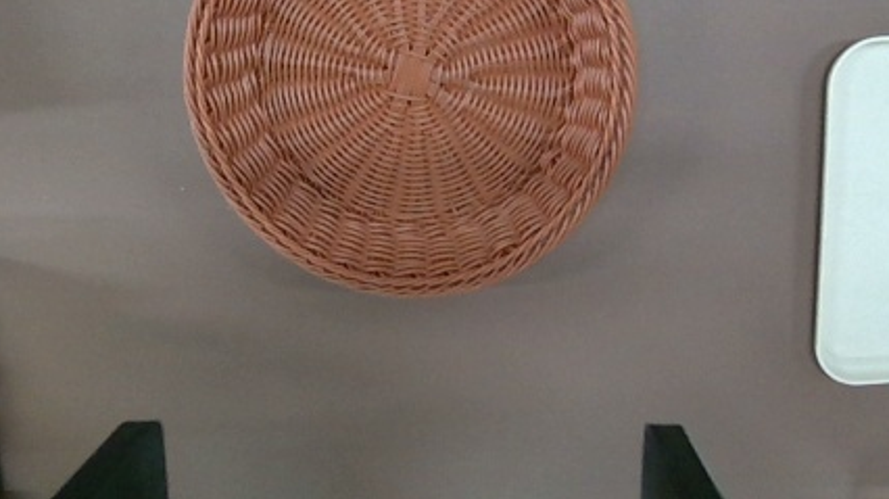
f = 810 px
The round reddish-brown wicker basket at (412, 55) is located forty-two centimetres from the end effector's fingertips.
